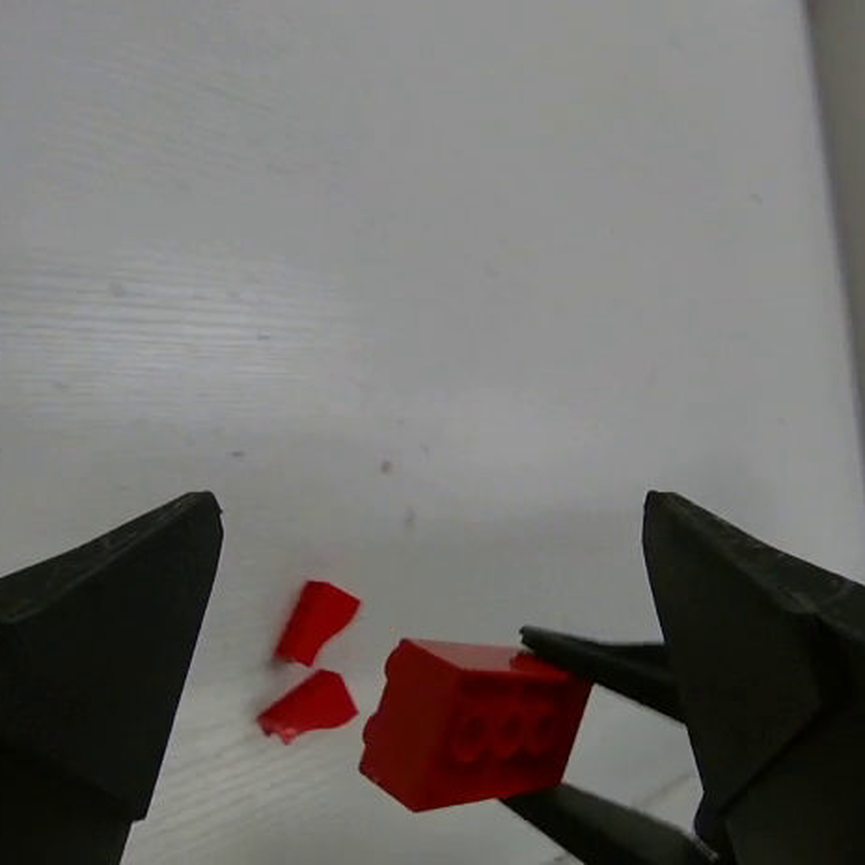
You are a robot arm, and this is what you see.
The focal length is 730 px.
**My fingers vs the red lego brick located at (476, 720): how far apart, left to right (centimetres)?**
right by 1.0

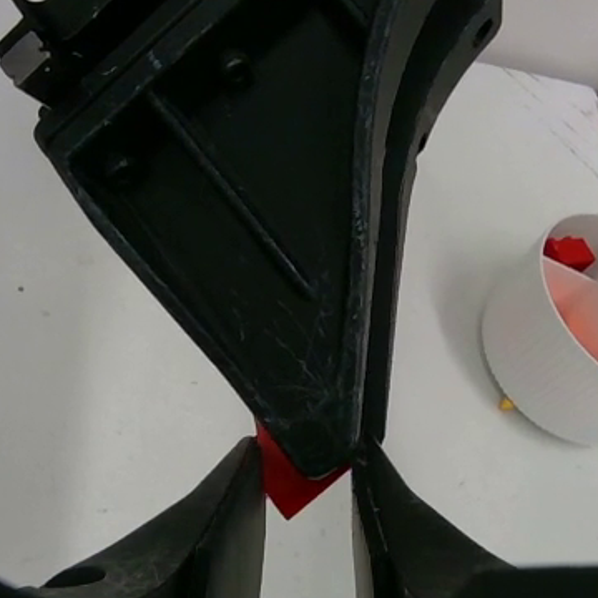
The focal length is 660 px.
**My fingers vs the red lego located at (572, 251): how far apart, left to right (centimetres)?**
right by 16.4

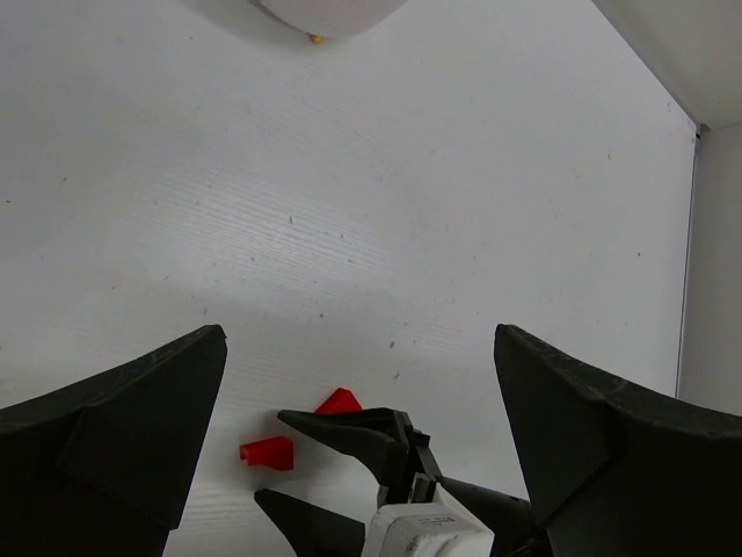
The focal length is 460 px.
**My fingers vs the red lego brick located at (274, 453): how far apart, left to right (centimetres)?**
left by 6.1

